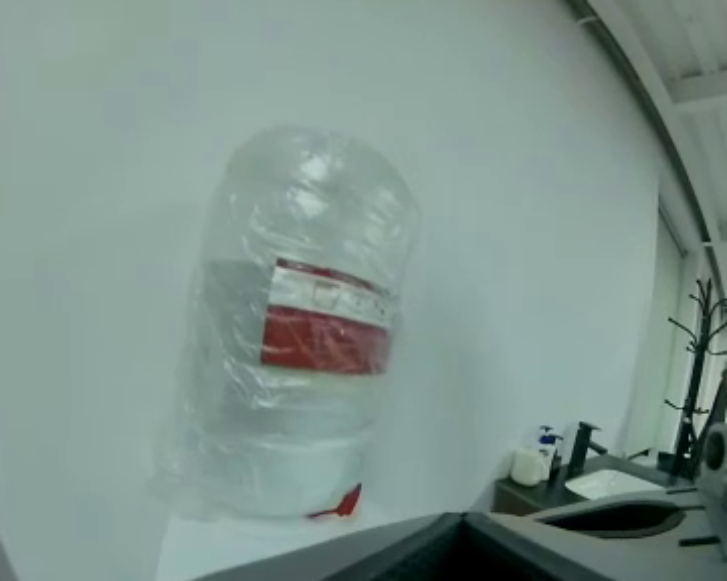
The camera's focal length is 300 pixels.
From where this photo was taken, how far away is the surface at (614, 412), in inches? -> around 38.5 inches
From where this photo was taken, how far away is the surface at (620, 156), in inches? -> around 41.7 inches
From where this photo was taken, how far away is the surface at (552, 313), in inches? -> around 31.3 inches
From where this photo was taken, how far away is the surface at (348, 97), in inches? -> around 23.7 inches
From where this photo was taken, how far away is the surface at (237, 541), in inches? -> around 10.7 inches
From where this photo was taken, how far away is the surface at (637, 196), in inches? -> around 44.0 inches
